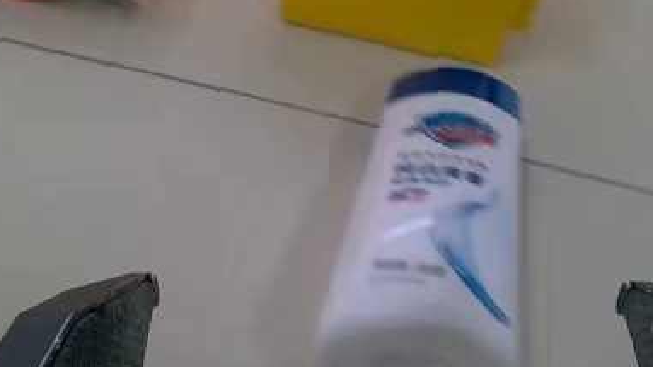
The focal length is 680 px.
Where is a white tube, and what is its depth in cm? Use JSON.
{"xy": [428, 256], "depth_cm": 15.8}
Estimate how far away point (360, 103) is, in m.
0.27
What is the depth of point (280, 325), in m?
0.18
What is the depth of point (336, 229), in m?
0.21
